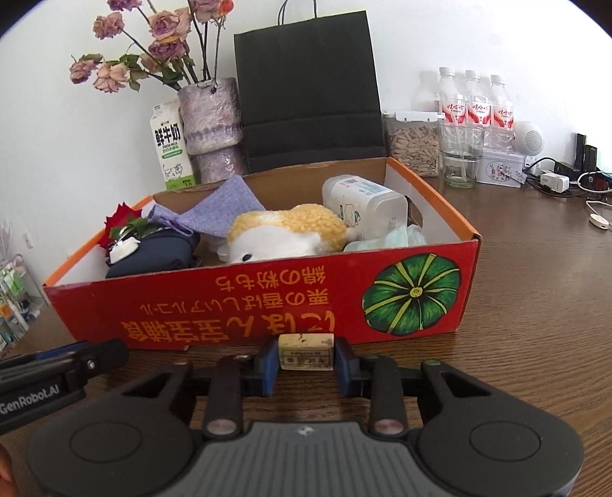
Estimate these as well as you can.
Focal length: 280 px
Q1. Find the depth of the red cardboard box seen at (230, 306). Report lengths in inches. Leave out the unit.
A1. 6.2

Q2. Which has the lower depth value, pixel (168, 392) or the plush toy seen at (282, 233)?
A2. pixel (168, 392)

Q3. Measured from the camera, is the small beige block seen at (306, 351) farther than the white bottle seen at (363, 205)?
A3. no

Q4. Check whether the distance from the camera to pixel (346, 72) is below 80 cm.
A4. yes

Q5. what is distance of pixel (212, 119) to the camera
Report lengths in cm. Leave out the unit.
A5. 46.7

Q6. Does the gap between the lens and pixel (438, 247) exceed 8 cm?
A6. yes

